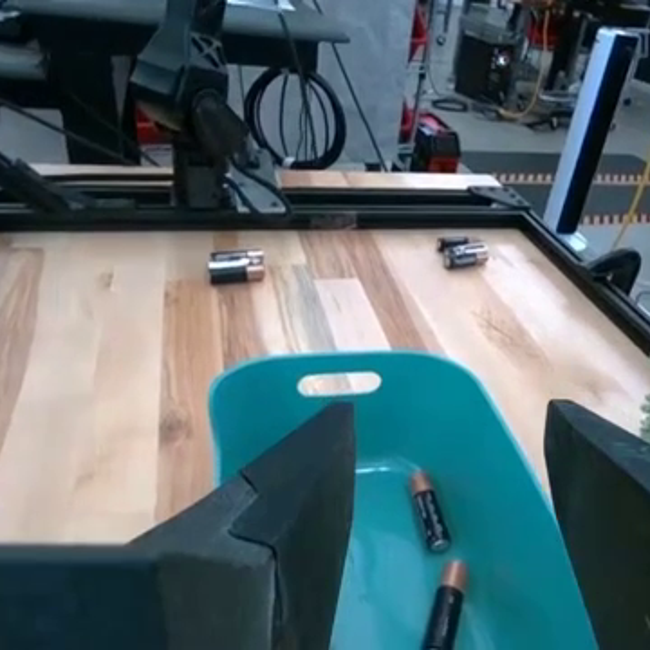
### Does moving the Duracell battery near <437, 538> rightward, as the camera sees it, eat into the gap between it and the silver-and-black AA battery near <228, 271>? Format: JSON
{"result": "no"}

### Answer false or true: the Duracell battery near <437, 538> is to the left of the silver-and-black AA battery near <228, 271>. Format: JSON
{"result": "false"}

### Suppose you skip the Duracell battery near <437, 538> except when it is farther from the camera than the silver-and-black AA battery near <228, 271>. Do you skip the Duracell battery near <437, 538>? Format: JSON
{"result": "yes"}

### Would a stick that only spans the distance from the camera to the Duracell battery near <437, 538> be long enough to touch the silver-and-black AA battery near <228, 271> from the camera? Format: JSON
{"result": "no"}

